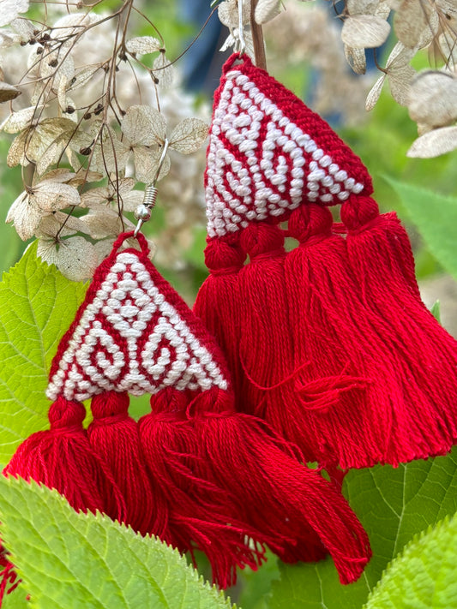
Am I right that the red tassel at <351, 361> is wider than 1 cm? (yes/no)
yes
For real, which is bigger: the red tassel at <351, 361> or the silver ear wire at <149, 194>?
the red tassel
